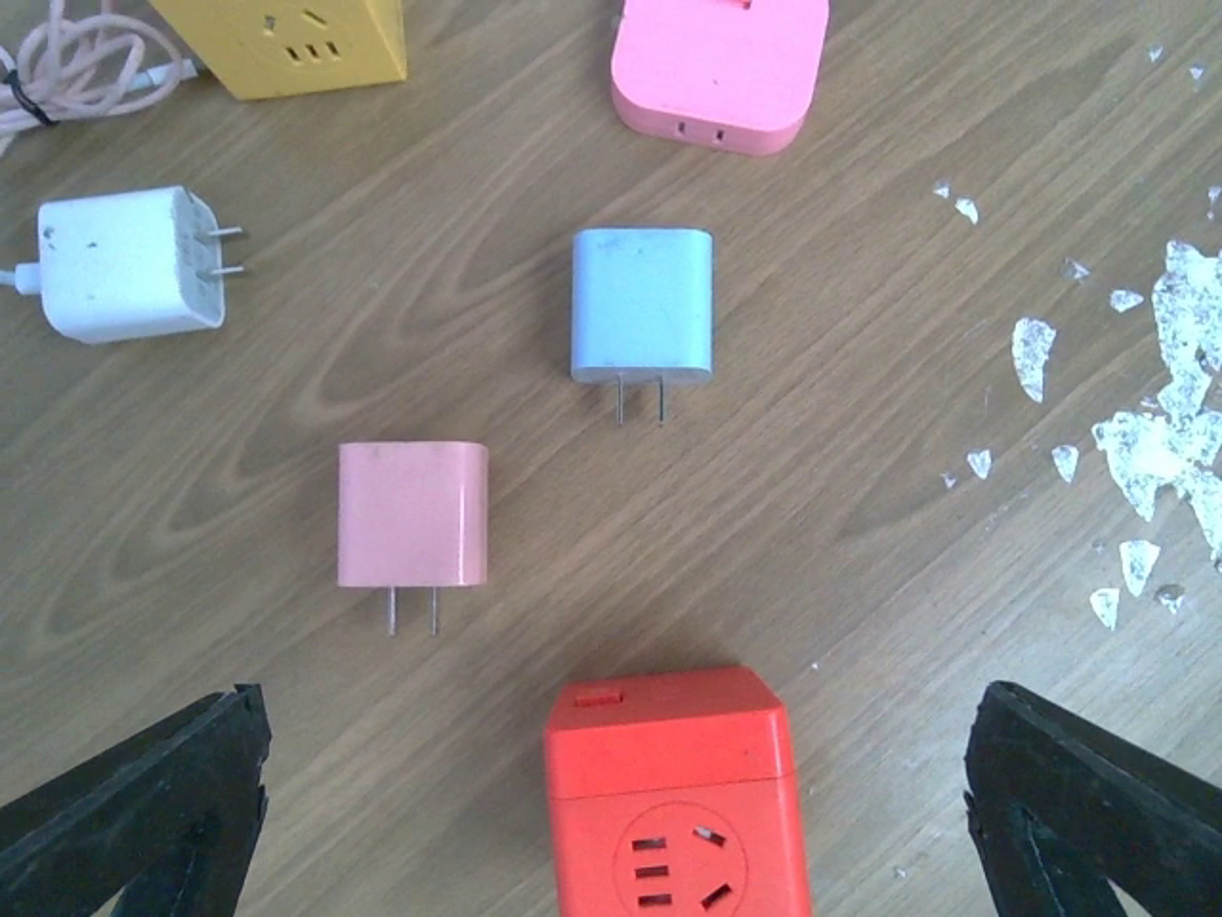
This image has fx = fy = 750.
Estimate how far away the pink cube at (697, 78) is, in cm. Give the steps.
Real span: about 6.4 cm
Edge pixels: (611, 78), (816, 78)
Span in pixels = 816 - 611 = 205 px
Depth = focal length * real span / span in pixels = 750 * 6.4 / 205 = 23.4 cm
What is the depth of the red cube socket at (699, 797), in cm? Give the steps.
Real span: about 5.8 cm
Edge pixels: (550, 812), (797, 788)
Span in pixels = sqrt((797 - 550)^2 + (812 - 788)^2) = 248 px
Depth = focal length * real span / span in pixels = 750 * 5.8 / 248 = 17.5 cm
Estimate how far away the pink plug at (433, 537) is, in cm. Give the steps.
Real span: about 4.2 cm
Edge pixels: (338, 537), (487, 537)
Span in pixels = 487 - 338 = 149 px
Depth = focal length * real span / span in pixels = 750 * 4.2 / 149 = 21.1 cm
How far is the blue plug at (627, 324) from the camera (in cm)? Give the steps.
Real span: about 4.2 cm
Edge pixels: (569, 324), (713, 324)
Span in pixels = 713 - 569 = 144 px
Depth = focal length * real span / span in pixels = 750 * 4.2 / 144 = 21.9 cm
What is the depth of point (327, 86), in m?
0.25
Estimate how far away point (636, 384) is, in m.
0.24
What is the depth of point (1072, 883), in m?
0.08
